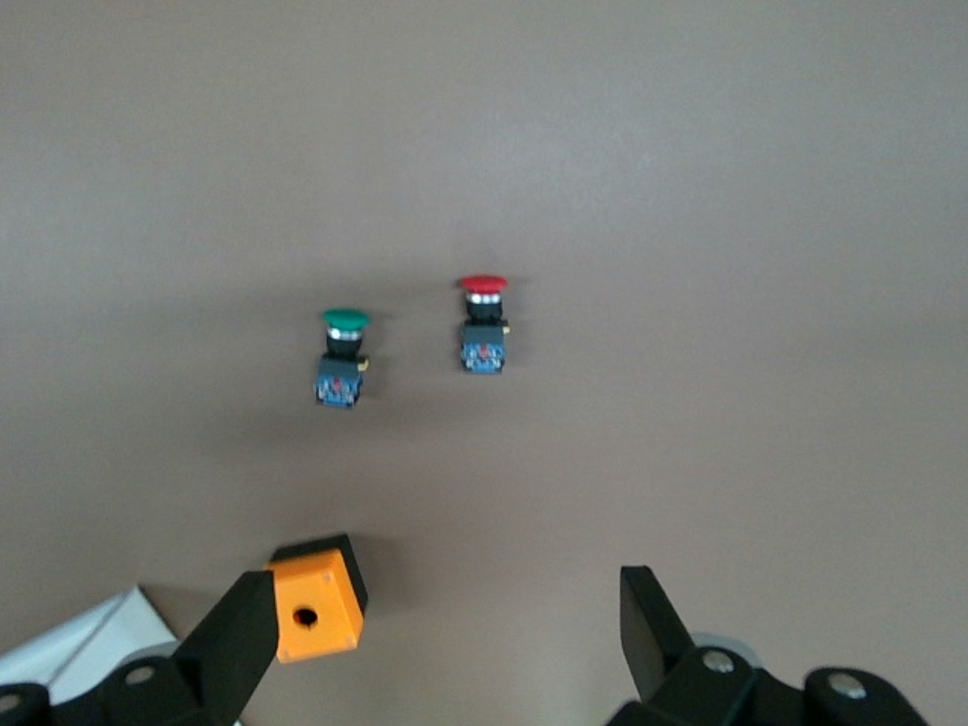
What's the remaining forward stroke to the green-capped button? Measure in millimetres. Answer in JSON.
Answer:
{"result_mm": 323}
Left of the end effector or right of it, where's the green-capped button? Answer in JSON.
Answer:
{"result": "left"}
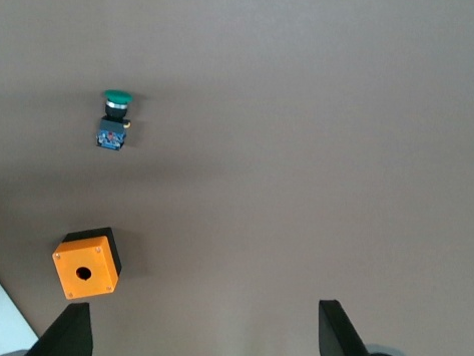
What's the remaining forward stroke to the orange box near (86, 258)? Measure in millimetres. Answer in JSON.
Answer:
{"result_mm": 381}
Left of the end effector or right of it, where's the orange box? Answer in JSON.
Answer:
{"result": "left"}
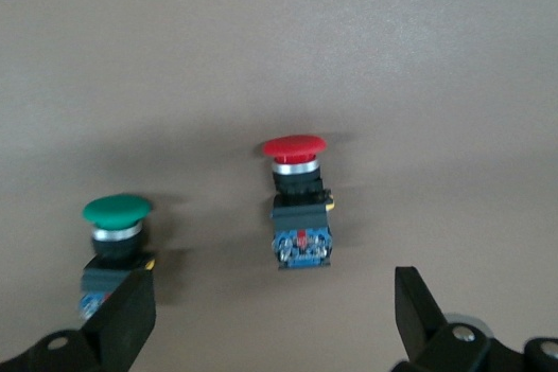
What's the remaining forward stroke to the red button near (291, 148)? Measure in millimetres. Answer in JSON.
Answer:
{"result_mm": 94}
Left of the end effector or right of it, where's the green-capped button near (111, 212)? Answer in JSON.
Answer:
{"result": "left"}
